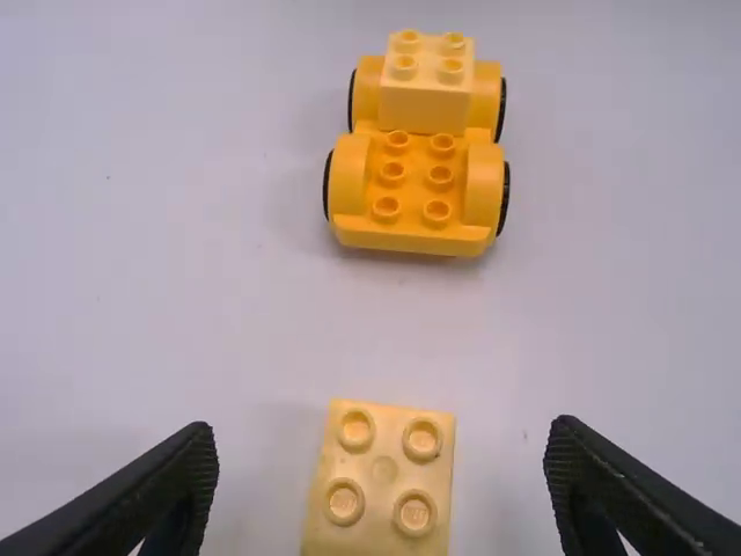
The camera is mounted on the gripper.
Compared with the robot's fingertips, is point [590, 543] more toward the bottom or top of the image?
Bottom

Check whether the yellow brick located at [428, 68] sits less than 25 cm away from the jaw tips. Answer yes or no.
Yes

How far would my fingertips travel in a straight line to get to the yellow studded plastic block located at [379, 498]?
1.7 cm

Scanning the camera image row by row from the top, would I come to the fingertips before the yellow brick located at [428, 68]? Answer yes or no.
No

